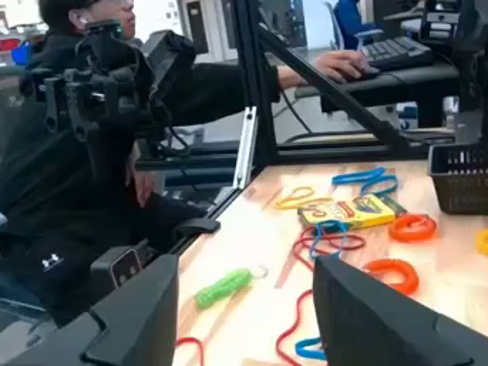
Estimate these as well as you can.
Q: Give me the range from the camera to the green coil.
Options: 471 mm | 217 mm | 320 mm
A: 471 mm
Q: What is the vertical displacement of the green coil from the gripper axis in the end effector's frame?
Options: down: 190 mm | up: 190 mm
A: down: 190 mm
